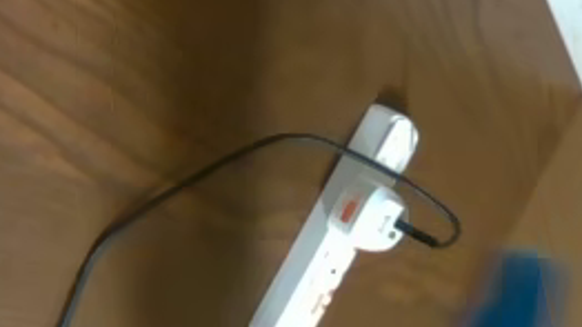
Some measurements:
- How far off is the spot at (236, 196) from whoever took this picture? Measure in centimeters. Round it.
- ~50 cm
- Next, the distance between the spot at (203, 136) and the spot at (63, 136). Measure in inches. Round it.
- ~4 in
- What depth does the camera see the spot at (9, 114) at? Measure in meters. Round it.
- ~0.36 m
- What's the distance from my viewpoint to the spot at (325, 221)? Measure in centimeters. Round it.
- ~56 cm
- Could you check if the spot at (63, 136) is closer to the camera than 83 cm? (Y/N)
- Y
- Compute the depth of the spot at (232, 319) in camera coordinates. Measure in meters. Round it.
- ~0.56 m
